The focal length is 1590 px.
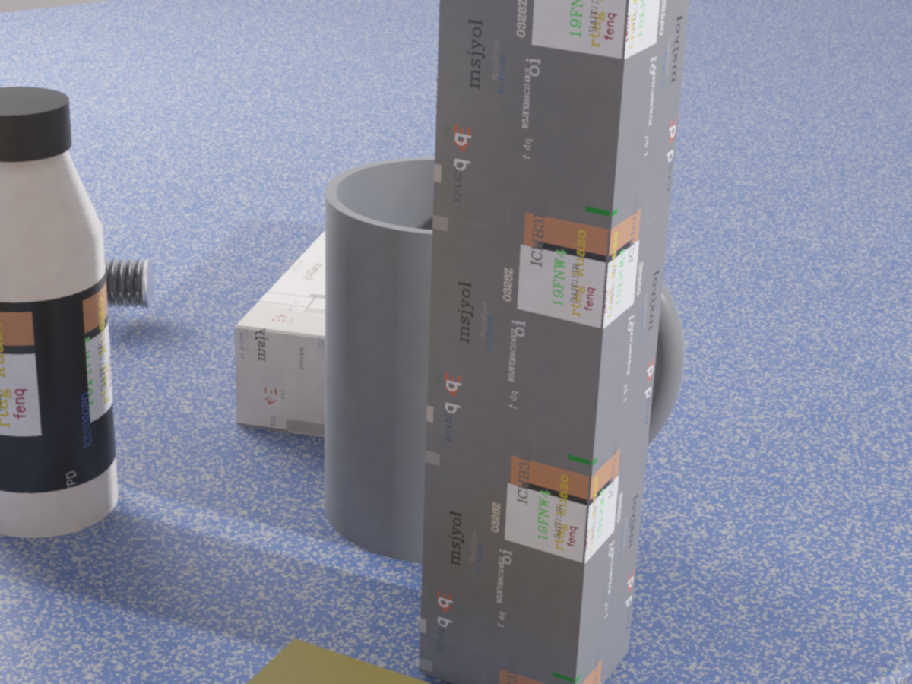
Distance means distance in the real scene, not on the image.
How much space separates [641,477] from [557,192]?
9.0 centimetres

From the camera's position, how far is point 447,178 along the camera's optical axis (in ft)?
1.17

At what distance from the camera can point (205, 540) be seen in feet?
1.54

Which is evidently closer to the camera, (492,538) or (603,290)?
(603,290)

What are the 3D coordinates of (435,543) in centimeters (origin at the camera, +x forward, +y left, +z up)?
(39.6, 0.5, -5.0)

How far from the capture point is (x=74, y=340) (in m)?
0.45

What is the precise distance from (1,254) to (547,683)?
0.611 feet

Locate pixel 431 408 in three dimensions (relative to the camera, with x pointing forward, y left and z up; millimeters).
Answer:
(382, 6, -16)

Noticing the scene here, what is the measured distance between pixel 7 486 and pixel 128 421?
81mm

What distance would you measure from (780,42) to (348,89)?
1.086ft

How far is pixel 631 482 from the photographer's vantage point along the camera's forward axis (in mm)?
395

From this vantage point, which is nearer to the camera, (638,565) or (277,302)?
(638,565)

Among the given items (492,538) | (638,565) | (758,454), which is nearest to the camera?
(492,538)

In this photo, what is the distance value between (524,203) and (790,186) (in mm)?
481

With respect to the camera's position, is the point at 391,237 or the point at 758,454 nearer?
the point at 391,237

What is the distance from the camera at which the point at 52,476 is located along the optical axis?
1.515ft

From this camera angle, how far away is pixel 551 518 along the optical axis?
1.234 feet

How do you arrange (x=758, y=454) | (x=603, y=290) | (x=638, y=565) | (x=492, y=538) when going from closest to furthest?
1. (x=603, y=290)
2. (x=492, y=538)
3. (x=638, y=565)
4. (x=758, y=454)

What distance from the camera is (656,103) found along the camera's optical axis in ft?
1.15

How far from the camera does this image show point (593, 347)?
0.35m

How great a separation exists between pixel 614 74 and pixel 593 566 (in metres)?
0.12

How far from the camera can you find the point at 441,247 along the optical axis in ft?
1.20

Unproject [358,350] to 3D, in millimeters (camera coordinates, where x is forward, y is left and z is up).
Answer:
(446, 27, -2)
